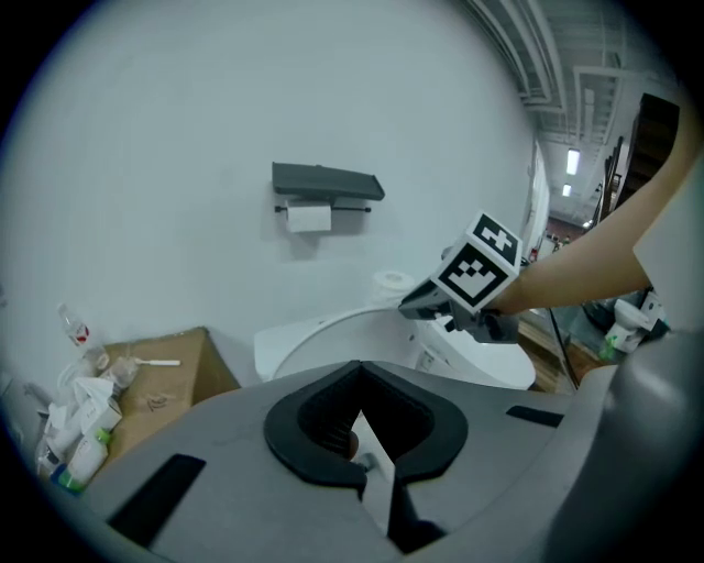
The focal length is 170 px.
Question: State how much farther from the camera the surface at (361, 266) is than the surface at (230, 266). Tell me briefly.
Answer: In this image, the surface at (361, 266) is behind the surface at (230, 266) by roughly 212 millimeters.

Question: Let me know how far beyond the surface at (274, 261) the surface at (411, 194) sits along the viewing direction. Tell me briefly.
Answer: The range offset of the surface at (411, 194) beyond the surface at (274, 261) is 126 millimeters.

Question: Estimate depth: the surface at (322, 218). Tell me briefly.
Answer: In this image, the depth of the surface at (322, 218) is roughly 393 millimeters.

